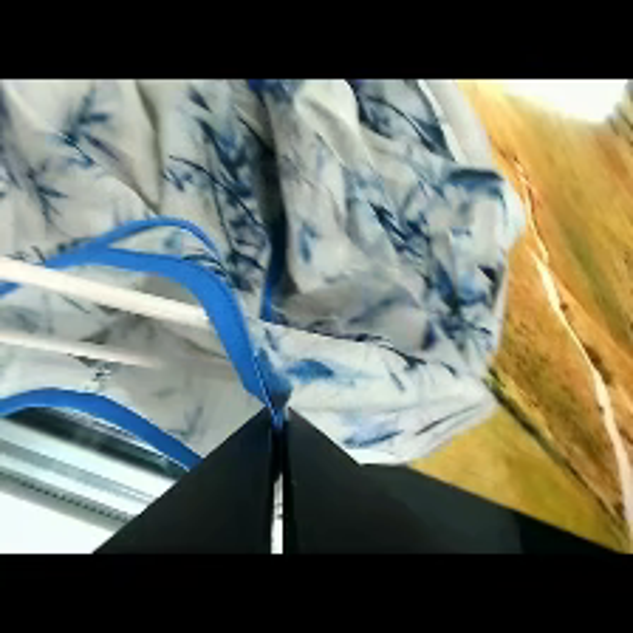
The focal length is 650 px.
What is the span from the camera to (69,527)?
0.48 m
